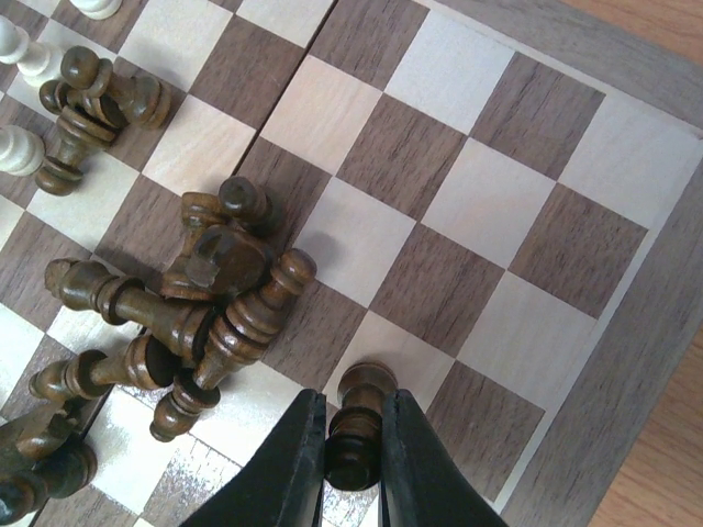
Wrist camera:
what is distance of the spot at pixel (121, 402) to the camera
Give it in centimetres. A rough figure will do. 14
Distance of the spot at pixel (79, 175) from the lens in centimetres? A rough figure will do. 14
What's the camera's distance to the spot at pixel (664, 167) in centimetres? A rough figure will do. 13
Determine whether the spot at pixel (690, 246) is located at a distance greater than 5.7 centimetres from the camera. Yes
